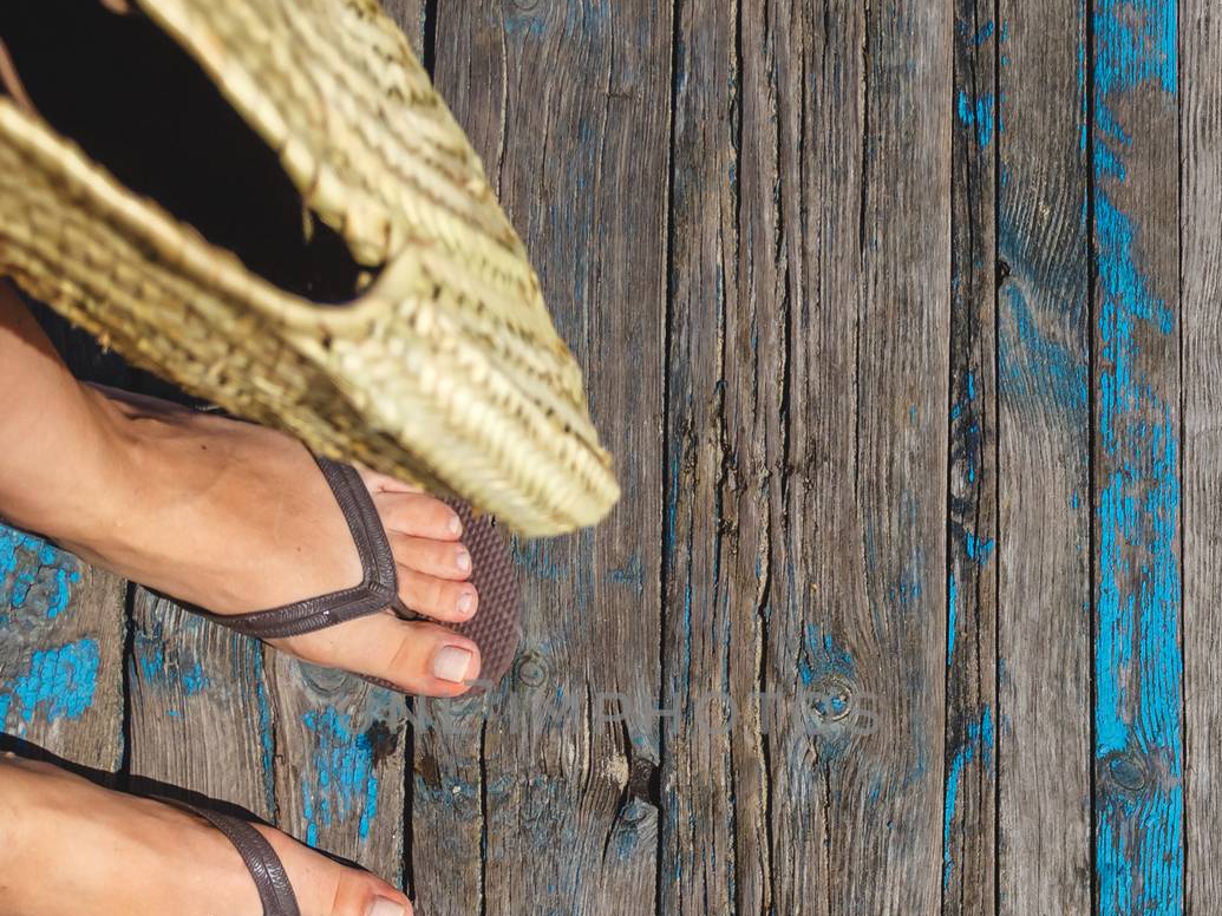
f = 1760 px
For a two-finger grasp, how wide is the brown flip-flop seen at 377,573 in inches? 3.2 inches
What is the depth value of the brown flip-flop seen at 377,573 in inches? 29.1 inches
